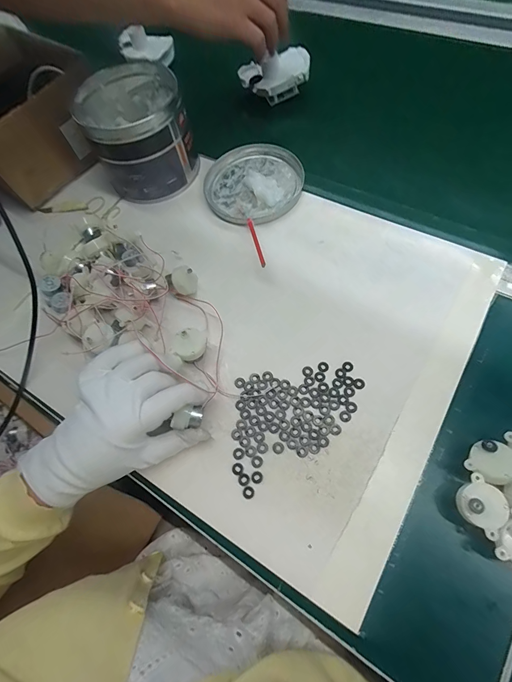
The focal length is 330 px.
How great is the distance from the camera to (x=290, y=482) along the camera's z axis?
0.29 meters

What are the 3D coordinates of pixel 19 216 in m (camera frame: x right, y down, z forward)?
(-0.329, -0.173, 0.459)

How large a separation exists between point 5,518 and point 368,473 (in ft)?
1.02

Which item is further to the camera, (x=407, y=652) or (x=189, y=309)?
(x=189, y=309)

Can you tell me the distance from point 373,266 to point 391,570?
29.1 cm

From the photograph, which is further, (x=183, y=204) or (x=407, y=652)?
(x=183, y=204)

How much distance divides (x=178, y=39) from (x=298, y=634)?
89.0cm

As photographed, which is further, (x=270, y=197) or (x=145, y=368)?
(x=270, y=197)

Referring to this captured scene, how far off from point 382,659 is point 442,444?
0.17 meters

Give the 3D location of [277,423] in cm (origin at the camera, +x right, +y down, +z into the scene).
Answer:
(2.1, 7.9, 31.4)

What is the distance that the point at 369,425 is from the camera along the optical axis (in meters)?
0.30

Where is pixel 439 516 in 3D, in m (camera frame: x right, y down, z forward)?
(0.152, 0.145, 0.270)

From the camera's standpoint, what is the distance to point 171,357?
0.32 meters

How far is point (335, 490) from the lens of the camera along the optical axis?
284 mm

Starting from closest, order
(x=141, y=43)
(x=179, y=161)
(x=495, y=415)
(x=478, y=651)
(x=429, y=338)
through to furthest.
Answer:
(x=478, y=651) → (x=495, y=415) → (x=429, y=338) → (x=179, y=161) → (x=141, y=43)

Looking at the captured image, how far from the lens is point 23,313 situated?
15.38 inches

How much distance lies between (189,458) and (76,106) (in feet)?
1.46

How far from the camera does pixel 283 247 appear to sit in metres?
0.39

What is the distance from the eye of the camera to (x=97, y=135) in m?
0.37

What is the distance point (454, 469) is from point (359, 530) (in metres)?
0.10

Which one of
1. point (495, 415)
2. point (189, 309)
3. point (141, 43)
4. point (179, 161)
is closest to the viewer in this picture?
point (495, 415)

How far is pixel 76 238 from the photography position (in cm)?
41.5

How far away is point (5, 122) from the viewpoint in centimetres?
38.1
